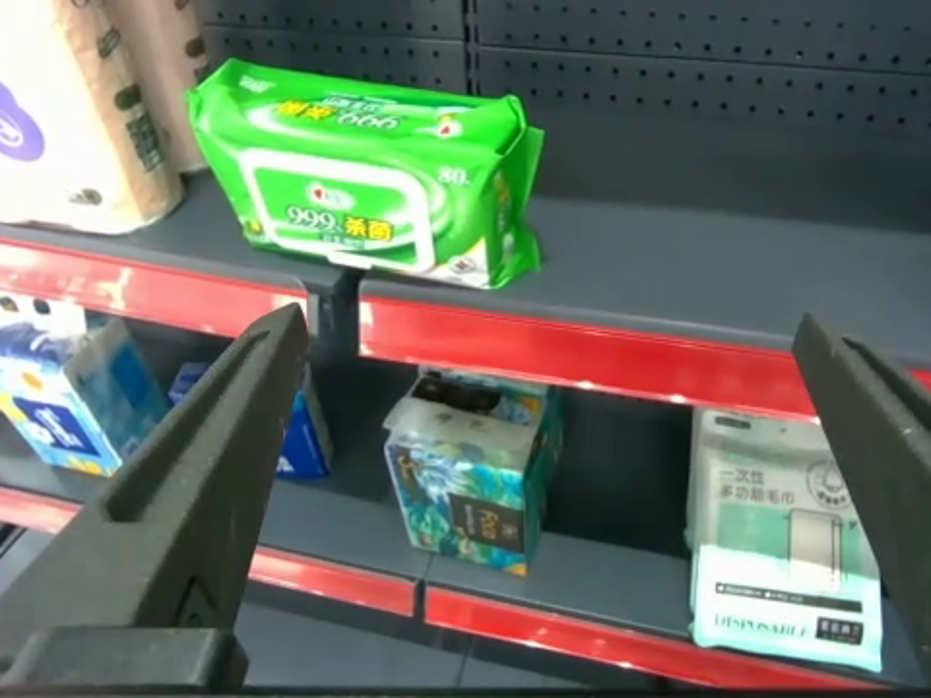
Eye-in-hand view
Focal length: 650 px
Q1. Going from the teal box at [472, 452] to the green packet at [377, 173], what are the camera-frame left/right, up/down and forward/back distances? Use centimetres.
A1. left: 4.0, then up: 18.1, then back: 22.1

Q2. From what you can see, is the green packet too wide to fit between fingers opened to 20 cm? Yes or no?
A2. No.

